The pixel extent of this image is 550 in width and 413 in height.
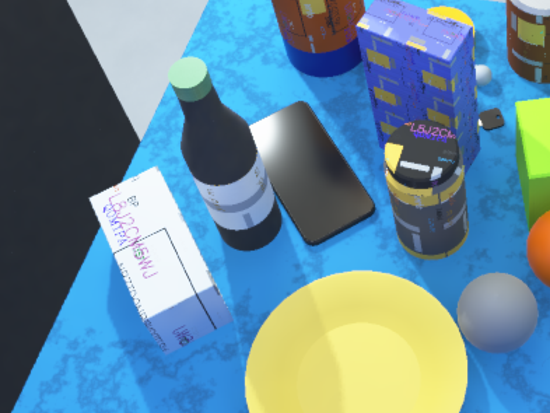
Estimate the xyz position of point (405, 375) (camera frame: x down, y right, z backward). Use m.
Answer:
(0.142, 0.109, -0.930)

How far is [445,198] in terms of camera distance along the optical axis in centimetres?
89.4

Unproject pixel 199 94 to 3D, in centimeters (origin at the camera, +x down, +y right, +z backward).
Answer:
(-8.5, -5.7, -84.8)

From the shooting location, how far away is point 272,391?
936mm

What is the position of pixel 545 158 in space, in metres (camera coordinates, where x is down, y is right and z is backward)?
(-0.039, 0.224, -0.905)

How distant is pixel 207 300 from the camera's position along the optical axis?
94.6 cm

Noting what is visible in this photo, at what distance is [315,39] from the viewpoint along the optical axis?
3.478 feet

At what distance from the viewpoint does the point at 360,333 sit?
95.7cm

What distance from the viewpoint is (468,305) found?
2.930 feet

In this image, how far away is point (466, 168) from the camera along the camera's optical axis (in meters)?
1.017

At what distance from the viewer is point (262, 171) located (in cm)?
95.6

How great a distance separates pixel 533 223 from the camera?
0.963 meters
